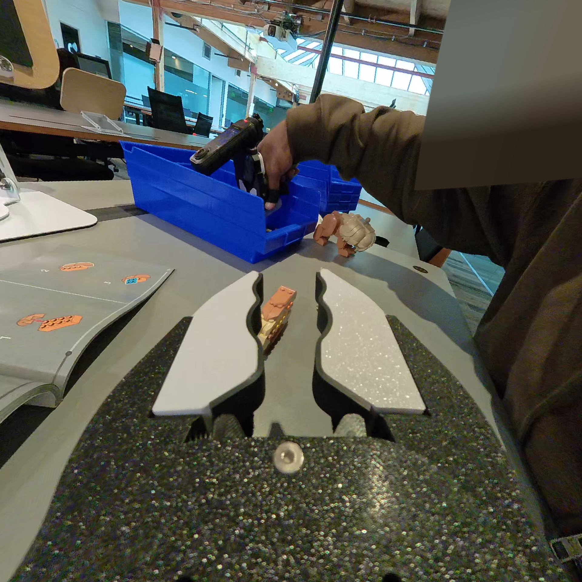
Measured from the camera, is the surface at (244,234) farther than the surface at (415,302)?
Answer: No.
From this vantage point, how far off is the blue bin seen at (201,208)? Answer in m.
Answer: 0.370
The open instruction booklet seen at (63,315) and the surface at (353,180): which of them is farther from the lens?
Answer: surface at (353,180)
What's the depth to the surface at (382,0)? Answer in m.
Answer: 3.931
